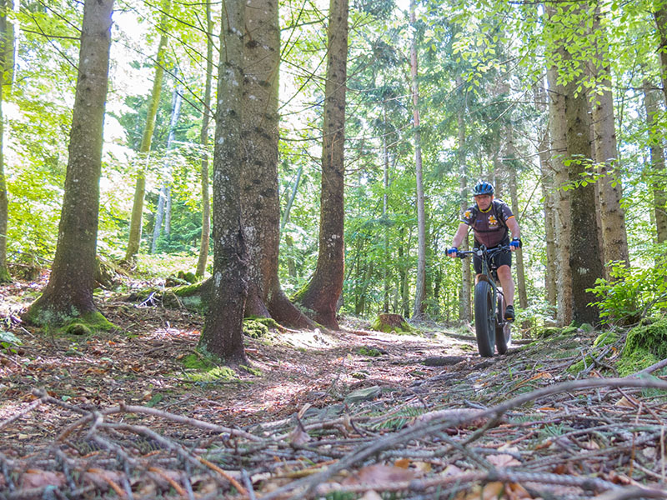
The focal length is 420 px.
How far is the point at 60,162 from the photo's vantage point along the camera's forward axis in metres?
10.9

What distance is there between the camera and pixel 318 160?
9.12 m

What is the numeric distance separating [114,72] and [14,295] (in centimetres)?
874

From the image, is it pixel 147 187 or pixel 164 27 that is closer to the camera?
pixel 164 27

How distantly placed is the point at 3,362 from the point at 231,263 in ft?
7.53

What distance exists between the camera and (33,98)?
32.5 feet

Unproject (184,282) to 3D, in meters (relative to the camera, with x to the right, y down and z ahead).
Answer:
(-3.47, 0.75, 9.88)

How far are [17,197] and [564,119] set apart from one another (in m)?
12.1

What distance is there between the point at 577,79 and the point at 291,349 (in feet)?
21.1

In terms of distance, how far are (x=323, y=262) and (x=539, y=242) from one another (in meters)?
19.6

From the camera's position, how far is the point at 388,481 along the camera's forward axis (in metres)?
1.06

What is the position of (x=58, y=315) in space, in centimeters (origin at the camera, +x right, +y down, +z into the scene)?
(-356, 85, 550)

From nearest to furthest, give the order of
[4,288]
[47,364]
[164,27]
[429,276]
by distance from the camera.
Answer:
[47,364] < [4,288] < [164,27] < [429,276]

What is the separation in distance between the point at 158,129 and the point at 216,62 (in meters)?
20.4

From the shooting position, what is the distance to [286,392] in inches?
168

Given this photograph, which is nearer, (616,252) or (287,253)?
(616,252)

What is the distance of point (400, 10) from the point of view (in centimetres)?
1791

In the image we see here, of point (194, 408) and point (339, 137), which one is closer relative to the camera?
point (194, 408)

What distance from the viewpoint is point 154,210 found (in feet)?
53.3

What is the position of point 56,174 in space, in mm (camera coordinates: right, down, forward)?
(-7231, -1968, 11062)

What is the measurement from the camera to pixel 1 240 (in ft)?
27.3

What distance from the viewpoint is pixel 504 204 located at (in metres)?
5.67

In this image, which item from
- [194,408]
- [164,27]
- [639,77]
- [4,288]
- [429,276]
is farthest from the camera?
[429,276]
